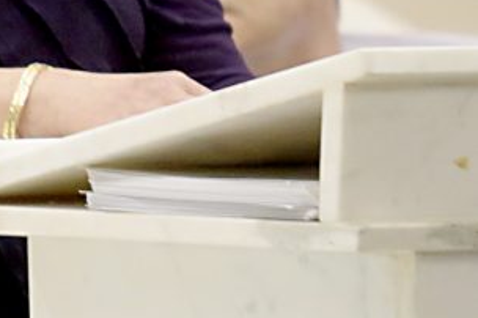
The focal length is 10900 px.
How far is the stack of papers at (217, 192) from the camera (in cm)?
678.6
